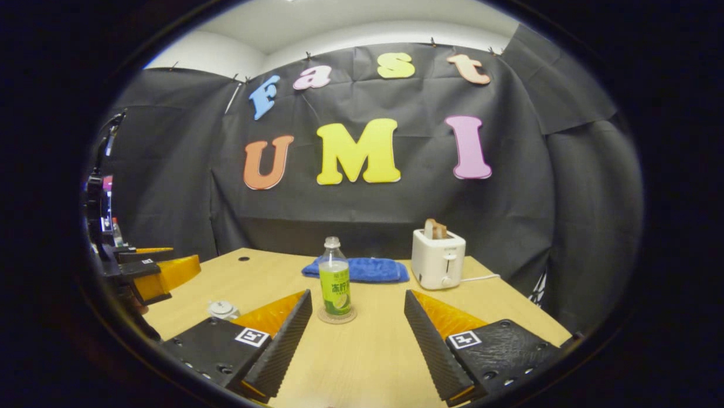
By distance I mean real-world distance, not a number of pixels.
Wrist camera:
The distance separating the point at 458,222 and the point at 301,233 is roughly sixty-nine centimetres.
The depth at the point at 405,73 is seventy-seven centimetres.
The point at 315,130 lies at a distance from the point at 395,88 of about forty-eight centimetres.
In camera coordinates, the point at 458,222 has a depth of sixty-eight centimetres.
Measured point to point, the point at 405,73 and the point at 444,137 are fifty centimetres apart.
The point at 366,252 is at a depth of seventy-seven centimetres.
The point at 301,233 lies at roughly eighty-three centimetres from the camera.
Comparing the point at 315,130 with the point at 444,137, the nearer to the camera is the point at 444,137.
